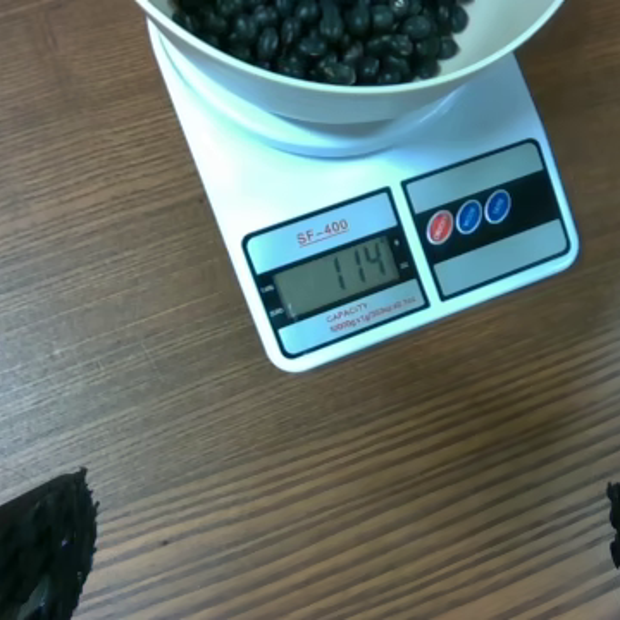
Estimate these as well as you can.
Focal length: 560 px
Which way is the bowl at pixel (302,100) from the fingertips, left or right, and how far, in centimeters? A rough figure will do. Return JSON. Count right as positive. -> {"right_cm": -2}
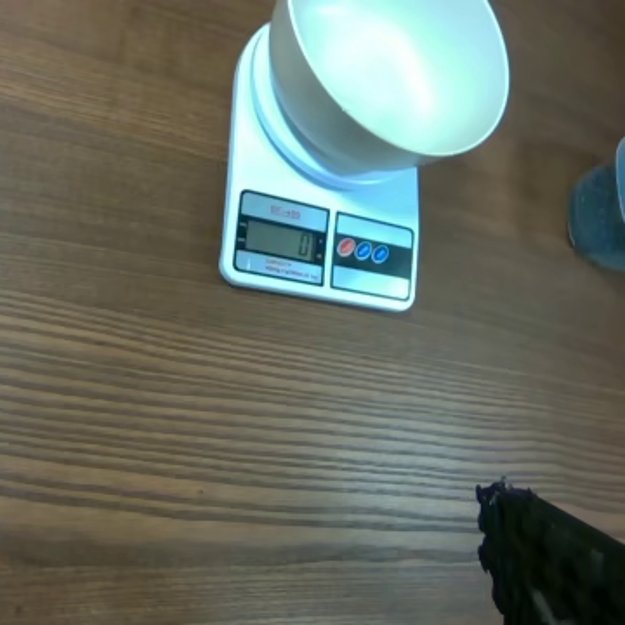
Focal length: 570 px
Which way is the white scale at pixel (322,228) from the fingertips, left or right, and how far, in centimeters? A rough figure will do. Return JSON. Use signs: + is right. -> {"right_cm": 6}
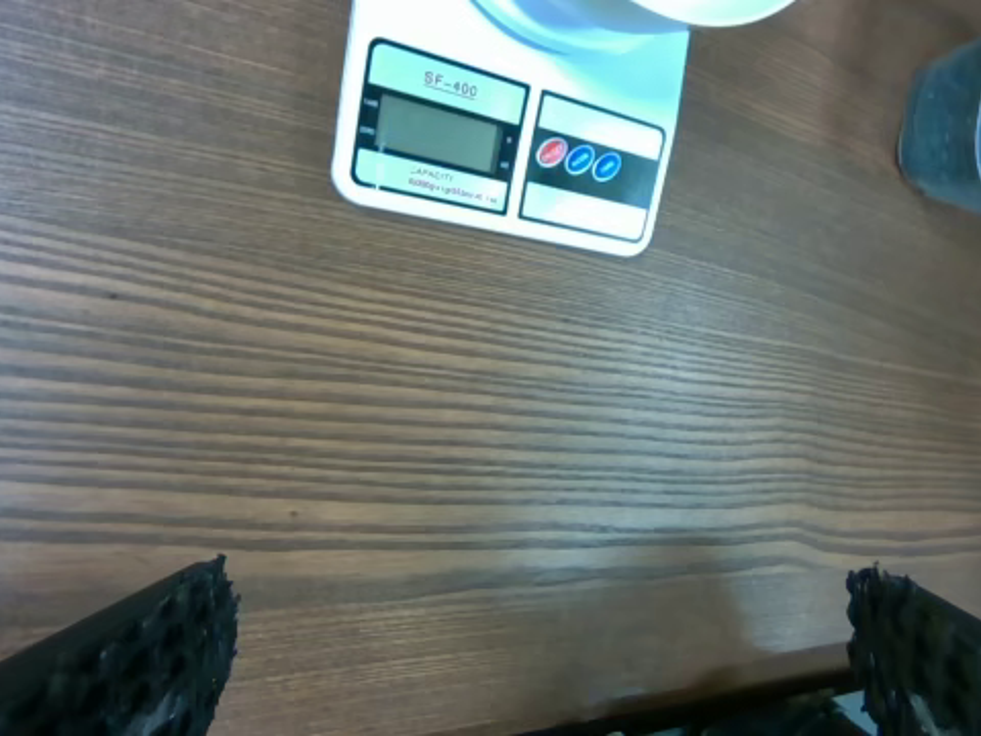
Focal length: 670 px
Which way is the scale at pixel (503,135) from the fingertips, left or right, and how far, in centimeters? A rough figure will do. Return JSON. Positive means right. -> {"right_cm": -2}
